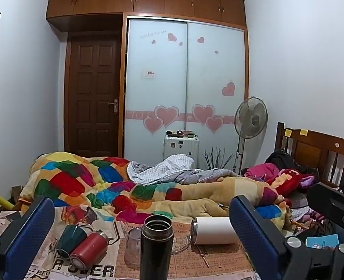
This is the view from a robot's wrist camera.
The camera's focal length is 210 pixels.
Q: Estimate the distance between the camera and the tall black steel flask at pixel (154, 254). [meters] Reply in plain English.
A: About 0.35 m.
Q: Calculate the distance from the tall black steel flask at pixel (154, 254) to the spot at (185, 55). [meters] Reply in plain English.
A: approx 2.34 m
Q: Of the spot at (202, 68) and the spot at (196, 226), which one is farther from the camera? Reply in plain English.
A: I think the spot at (202, 68).
